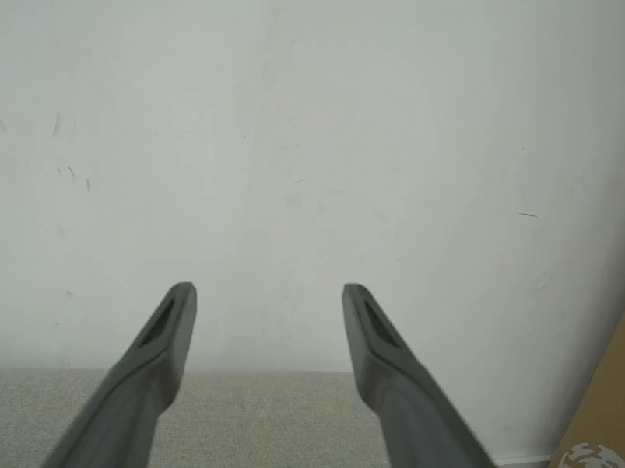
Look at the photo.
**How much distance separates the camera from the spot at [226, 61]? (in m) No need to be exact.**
0.47 meters.

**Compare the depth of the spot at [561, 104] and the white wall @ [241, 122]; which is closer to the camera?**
The white wall @ [241, 122].

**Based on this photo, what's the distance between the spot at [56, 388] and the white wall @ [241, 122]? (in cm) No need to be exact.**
37 centimeters.

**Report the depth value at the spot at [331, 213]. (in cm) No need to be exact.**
57 centimeters.

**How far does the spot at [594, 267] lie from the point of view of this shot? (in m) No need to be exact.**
0.74 meters.

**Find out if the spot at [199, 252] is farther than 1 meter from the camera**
No.

